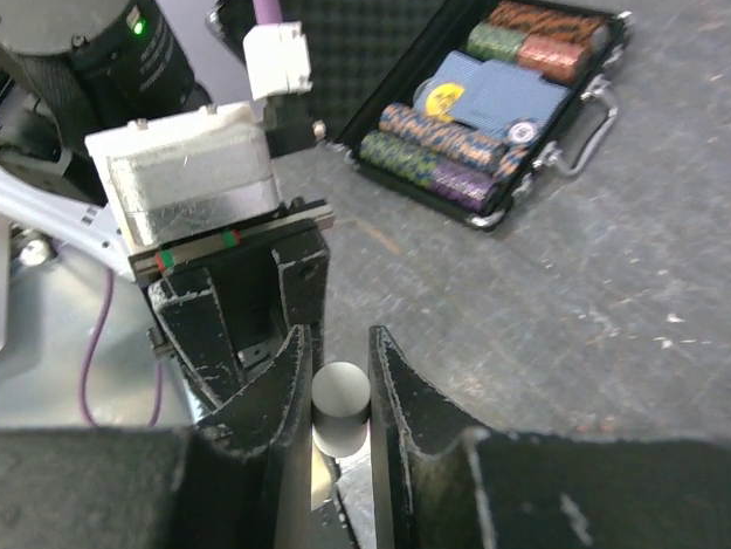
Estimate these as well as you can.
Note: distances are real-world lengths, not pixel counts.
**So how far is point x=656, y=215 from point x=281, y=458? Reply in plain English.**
Point x=656, y=215 and point x=281, y=458 sit about 53.9 cm from each other.

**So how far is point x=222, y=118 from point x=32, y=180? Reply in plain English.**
Point x=222, y=118 and point x=32, y=180 sit about 18.5 cm from each other.

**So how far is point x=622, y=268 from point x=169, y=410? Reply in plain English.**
Point x=622, y=268 and point x=169, y=410 sit about 51.9 cm from each other.

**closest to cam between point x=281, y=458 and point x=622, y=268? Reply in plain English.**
Measured from the camera, the closer of point x=281, y=458 and point x=622, y=268 is point x=281, y=458.

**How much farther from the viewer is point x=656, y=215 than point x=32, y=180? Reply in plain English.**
With point x=32, y=180 set to zero depth, point x=656, y=215 sits at 24.0 cm.

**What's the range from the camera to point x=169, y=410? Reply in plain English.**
Point x=169, y=410 lies at roughly 59.1 cm from the camera.

